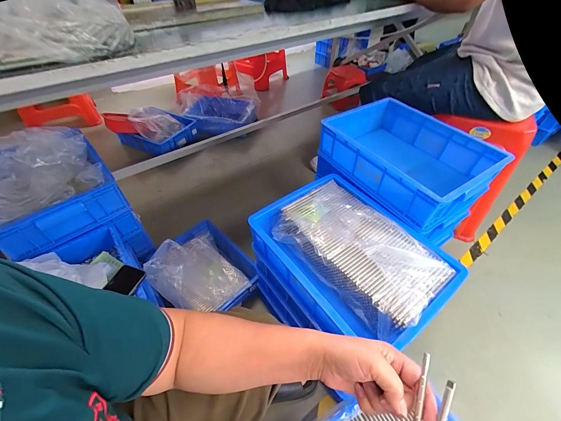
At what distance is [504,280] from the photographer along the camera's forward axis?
0.958 meters

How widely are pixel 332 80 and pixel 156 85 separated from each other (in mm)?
1331

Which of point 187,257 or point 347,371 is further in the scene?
point 187,257

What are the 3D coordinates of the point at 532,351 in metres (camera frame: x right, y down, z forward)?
(0.792, 0.443, 0.806)

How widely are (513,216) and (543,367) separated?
67.2 centimetres

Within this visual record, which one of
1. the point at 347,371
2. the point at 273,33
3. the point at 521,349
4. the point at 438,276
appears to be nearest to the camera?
the point at 347,371

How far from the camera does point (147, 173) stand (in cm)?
128.2

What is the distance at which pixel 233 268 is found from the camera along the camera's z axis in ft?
2.799

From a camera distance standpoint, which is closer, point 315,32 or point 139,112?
point 315,32

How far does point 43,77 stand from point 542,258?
159.3 centimetres

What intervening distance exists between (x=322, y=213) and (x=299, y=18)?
631 mm

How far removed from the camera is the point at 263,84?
82.16 inches

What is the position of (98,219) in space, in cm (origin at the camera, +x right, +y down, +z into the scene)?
(-51.5, 2.5, 72.4)

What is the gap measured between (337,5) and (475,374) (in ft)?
4.141

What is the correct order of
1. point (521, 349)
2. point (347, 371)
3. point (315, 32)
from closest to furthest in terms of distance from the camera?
1. point (347, 371)
2. point (315, 32)
3. point (521, 349)

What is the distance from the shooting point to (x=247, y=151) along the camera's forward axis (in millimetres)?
1597

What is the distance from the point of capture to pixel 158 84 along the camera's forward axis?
73.62 inches

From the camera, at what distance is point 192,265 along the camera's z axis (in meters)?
0.861

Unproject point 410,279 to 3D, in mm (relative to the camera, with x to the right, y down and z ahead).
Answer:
(268, 143, 528)

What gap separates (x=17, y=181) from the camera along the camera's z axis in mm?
708

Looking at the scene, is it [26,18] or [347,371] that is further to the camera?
[26,18]

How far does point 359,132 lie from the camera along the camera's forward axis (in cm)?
86.6

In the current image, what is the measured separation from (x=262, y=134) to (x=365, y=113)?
0.845 metres
